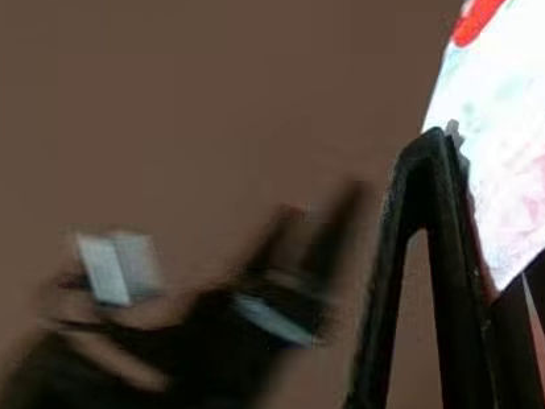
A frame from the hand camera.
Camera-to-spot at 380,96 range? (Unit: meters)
About 0.841 m
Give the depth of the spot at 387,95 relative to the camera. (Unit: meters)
About 0.843 m
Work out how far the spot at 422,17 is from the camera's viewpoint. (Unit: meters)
About 0.863 m
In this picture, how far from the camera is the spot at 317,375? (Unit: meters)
About 0.822 m
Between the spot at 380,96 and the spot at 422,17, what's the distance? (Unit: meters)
About 0.099 m
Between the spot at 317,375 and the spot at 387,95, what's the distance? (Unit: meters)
About 0.281 m
